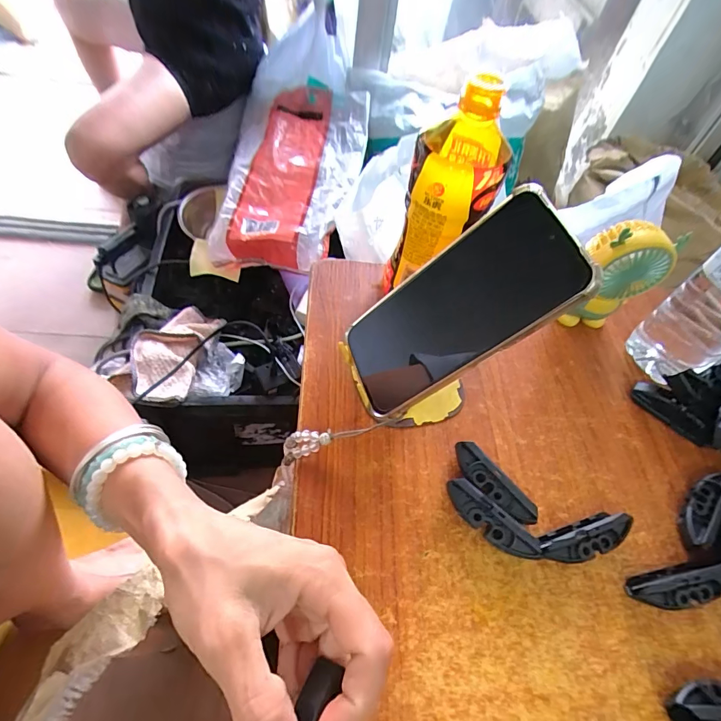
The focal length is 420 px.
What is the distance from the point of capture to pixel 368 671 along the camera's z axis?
0.518 ft

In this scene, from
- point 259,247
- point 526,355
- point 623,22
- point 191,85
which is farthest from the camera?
point 623,22

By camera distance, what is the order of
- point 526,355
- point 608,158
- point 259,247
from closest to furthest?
point 526,355 < point 259,247 < point 608,158

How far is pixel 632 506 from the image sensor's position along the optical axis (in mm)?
324

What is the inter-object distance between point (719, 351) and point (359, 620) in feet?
1.188

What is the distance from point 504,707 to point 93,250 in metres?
1.385

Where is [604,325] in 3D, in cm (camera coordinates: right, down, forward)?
(25.1, -3.6, 43.6)

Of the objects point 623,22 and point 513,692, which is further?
point 623,22

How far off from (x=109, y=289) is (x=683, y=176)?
1.496 metres

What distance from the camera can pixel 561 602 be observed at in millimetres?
278

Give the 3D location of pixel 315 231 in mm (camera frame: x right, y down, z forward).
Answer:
(-79, -225, 735)

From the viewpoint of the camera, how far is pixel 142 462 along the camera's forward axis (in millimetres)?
241

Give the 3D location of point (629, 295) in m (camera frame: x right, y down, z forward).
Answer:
(0.246, -0.060, 0.388)

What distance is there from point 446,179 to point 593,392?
23.3 cm

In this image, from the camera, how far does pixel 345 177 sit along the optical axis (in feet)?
2.653

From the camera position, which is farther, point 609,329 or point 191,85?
point 191,85

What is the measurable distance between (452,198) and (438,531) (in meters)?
0.236

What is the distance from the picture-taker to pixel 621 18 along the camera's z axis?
4.142 feet

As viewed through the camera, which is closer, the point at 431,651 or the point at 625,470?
the point at 431,651

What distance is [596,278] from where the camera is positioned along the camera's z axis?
22.5 centimetres

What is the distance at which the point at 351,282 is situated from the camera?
42.1 centimetres

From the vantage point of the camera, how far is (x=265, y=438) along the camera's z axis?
0.772 meters

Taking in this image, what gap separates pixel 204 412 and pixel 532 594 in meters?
0.532
